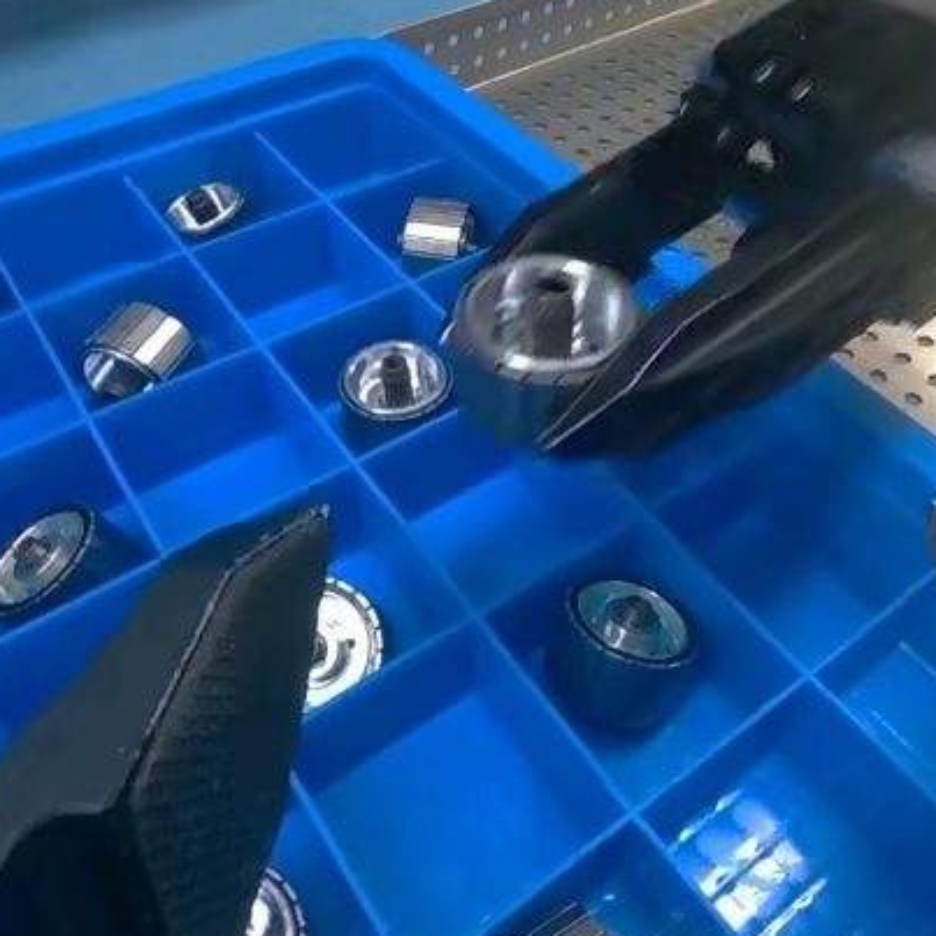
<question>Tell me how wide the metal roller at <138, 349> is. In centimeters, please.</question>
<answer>Close to 3.3 centimeters.</answer>
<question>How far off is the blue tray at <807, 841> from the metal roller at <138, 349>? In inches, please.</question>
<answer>It's about 8.9 inches.</answer>
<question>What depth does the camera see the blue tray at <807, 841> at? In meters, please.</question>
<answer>About 0.211 meters.</answer>
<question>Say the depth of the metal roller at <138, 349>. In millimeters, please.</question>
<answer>270 millimeters.</answer>
